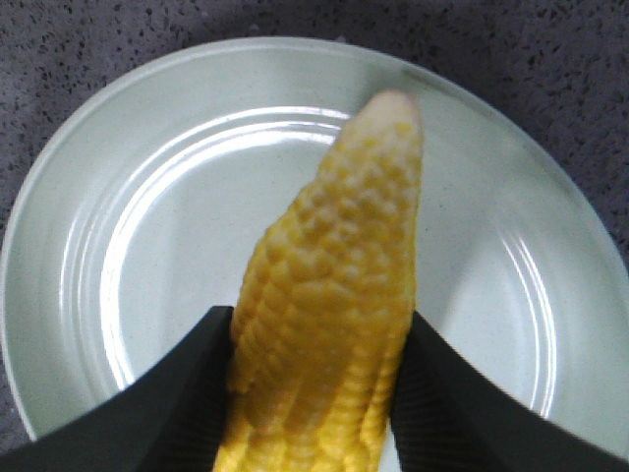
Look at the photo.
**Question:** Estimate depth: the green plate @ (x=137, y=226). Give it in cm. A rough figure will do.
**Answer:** It's roughly 17 cm from the lens.

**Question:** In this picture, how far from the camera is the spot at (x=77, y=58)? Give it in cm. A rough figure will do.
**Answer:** It's roughly 17 cm from the lens.

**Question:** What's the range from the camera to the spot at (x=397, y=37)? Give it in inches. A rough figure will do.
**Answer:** Around 6 in.

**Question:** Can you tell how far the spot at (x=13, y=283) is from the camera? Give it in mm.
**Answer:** It's about 165 mm away.

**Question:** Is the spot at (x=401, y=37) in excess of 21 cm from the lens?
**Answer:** no

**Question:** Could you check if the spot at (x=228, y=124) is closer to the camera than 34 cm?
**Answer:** yes

